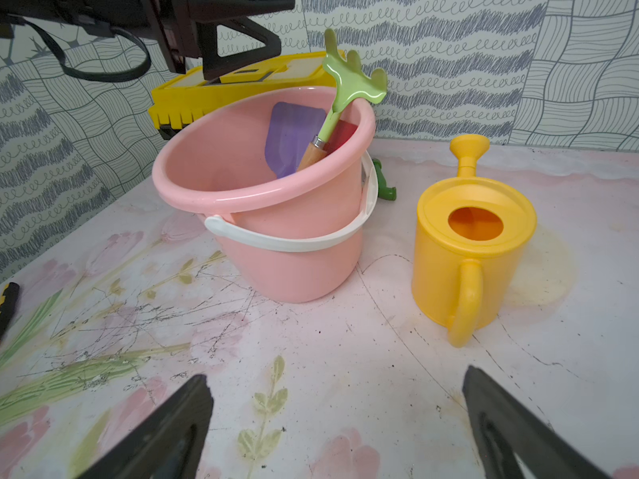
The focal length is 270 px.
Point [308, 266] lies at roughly 11 in from the camera.
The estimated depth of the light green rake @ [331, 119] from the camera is 11 in.
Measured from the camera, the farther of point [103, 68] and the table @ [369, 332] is point [103, 68].
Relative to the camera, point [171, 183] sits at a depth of 9 in.
